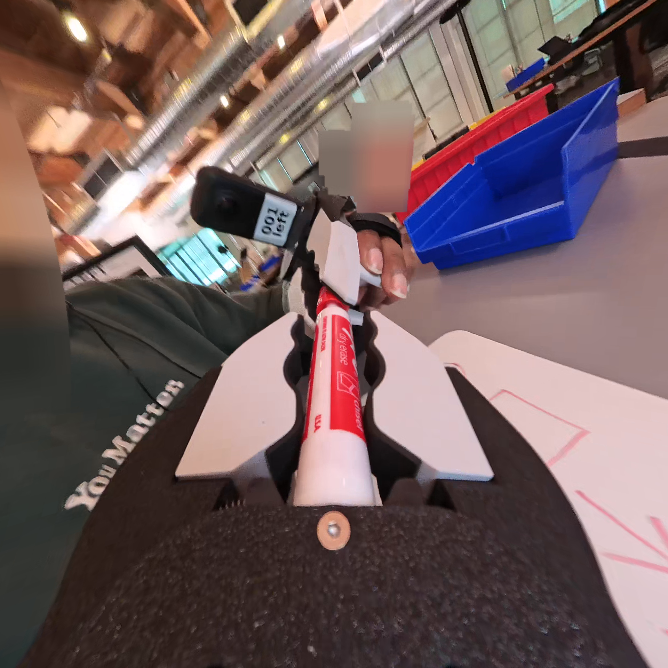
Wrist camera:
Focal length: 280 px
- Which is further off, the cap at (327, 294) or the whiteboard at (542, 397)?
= whiteboard
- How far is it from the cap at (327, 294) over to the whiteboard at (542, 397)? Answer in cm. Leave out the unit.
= 16.9
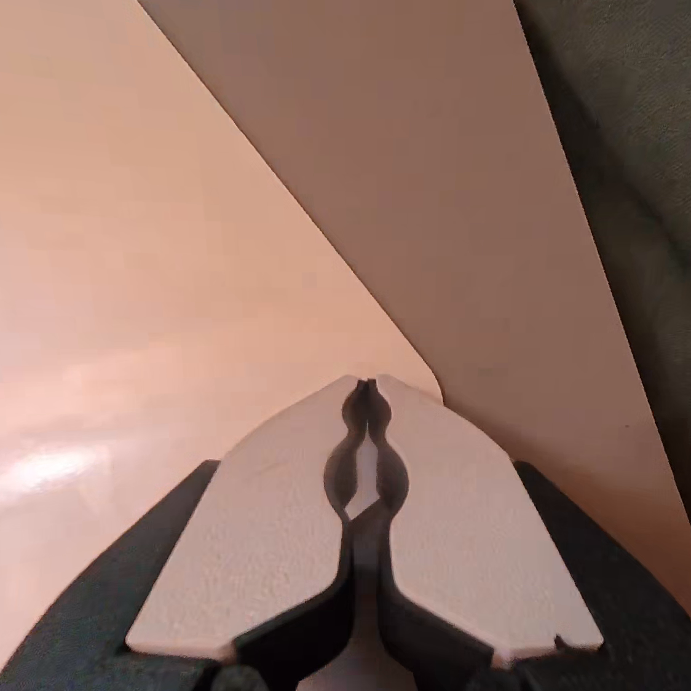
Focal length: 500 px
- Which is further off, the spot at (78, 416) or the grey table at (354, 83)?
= grey table at (354, 83)
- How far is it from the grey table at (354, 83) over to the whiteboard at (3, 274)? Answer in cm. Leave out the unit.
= 12.4
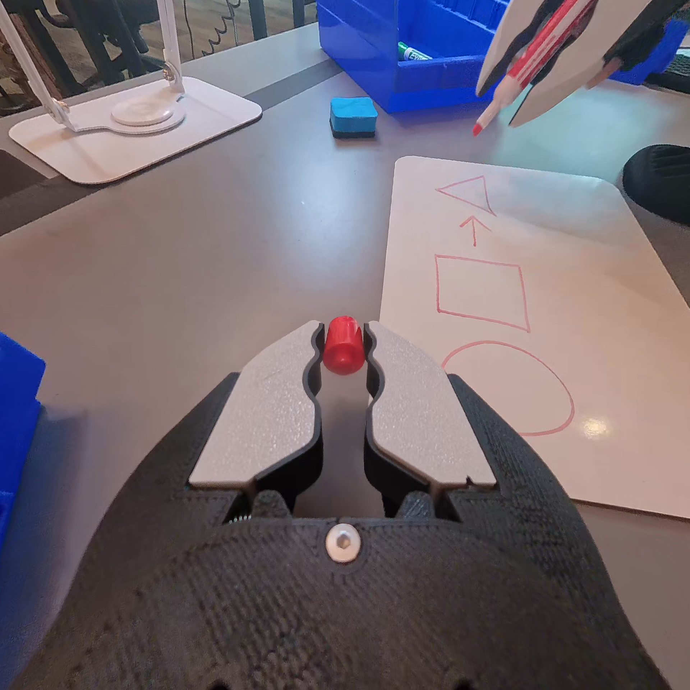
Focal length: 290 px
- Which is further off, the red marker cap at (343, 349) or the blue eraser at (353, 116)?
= blue eraser
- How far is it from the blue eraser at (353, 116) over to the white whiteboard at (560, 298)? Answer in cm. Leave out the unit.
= 28.4
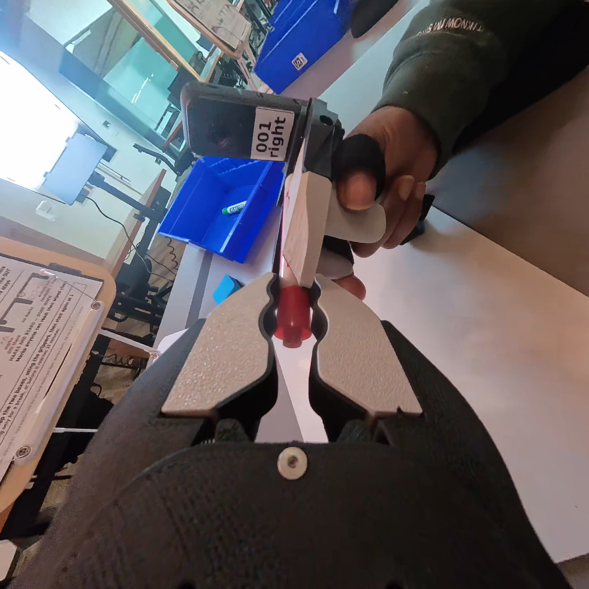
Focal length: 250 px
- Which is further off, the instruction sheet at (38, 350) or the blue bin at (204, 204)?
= blue bin
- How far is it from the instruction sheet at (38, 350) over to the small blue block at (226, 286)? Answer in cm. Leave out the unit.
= 26.3
